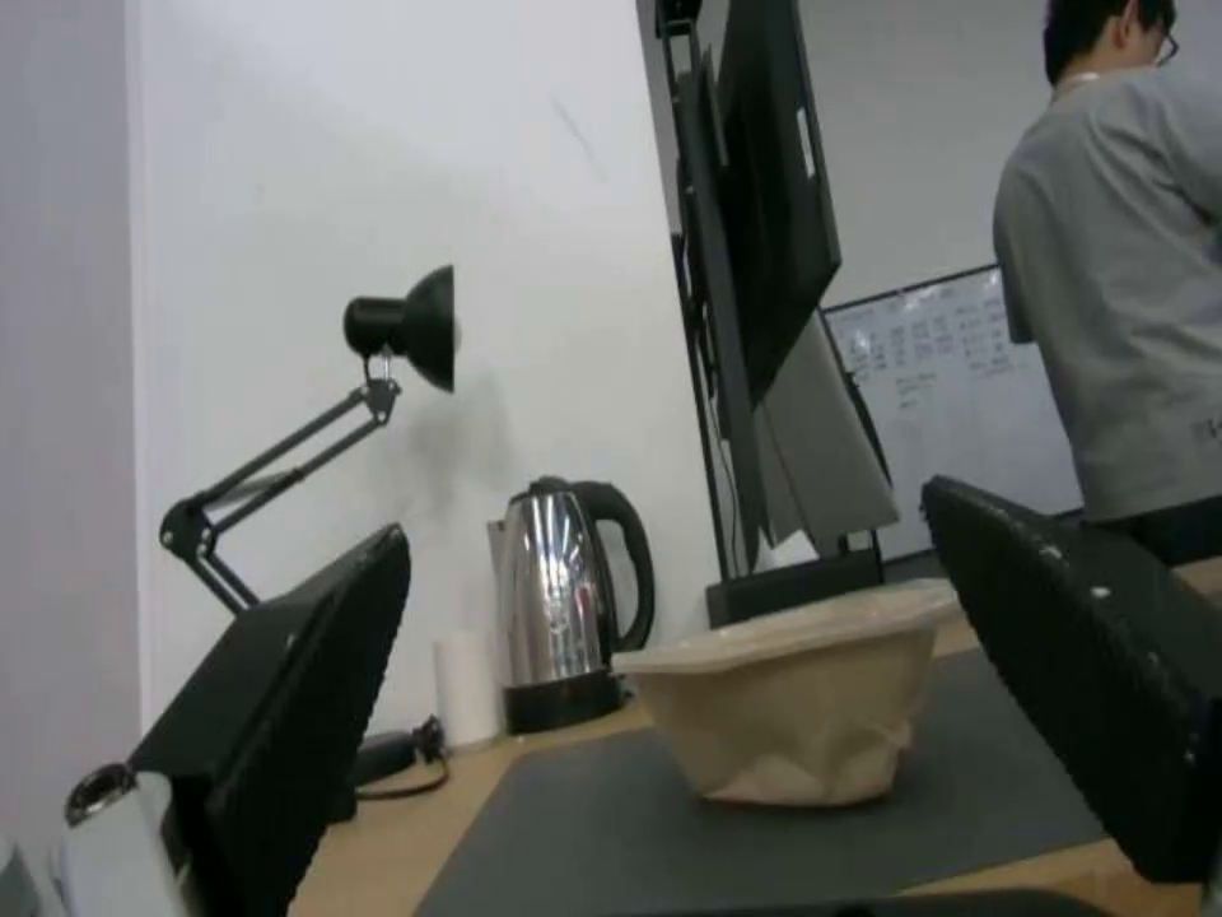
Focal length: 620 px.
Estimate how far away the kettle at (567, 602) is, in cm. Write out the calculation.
Physical size ≈ 20.2 cm
Edge pixels: (498, 609), (653, 595)
Size in the image = √((653 - 498)² + (609 - 595)²) = 156 px
Depth = focal length × physical size / size in the image = 620 × 20.2 / 156 = 80.3 cm
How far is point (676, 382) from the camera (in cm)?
92.4
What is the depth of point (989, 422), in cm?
264.8
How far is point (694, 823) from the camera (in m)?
0.323
